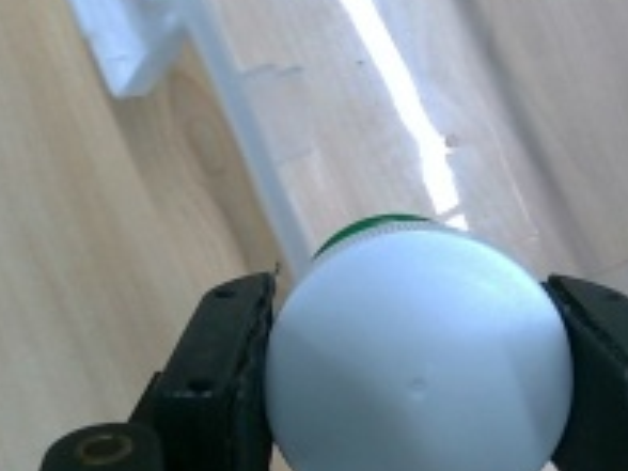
1. What's the camera's distance to the white round-capped bottle located at 414,382 (millimetres)?
84
2. Say which is nearer to the lens: the spot at 626,273 or the spot at 485,261.
spot at 485,261
3. How far off is the spot at 267,84 from whoever took this picture (millimetres)?
285
4. Need to know the nearer one: the spot at 434,248 or the spot at 376,193.
spot at 434,248
5. Could you estimate how far the spot at 459,443 is from the camera (millimetres)?
84
6. Based on this photo, what's the distance between the white round-capped bottle located at 414,382 and the spot at 267,84 (millimetres)?
218
7. Tell me the distance between the camera and the spot at 462,177. Answer in millimetres.
279
8. Distance, the spot at 459,443 to the spot at 485,261 (millimetres)?
23
